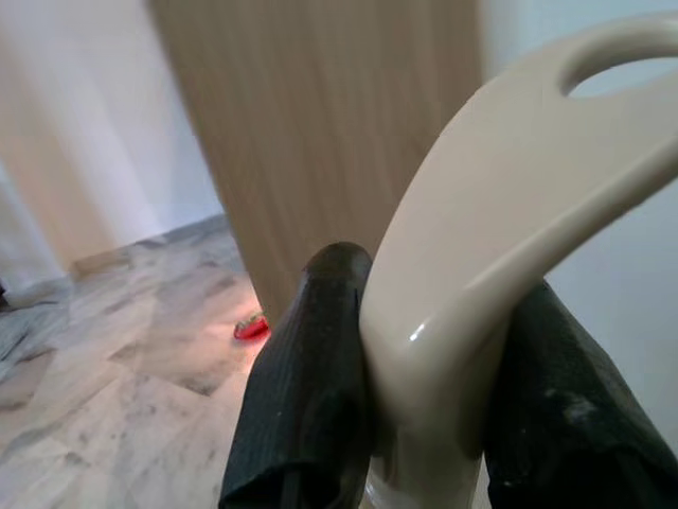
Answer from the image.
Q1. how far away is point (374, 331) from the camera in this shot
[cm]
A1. Approx. 6.3 cm

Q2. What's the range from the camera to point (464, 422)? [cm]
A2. Approx. 6.5 cm

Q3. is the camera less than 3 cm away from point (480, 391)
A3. No

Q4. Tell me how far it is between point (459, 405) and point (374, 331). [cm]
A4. Approx. 1.6 cm

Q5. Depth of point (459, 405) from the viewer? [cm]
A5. Approx. 6.3 cm

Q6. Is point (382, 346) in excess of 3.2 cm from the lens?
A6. Yes

